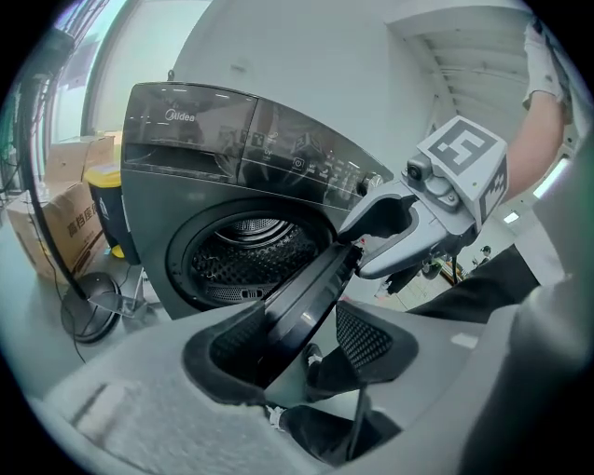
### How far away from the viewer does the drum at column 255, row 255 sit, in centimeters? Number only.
47

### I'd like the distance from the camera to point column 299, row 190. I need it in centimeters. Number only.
24

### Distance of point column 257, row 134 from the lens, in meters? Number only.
0.17

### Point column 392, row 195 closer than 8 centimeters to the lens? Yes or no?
No.

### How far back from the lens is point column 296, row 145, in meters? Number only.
0.19

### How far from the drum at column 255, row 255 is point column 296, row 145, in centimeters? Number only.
37

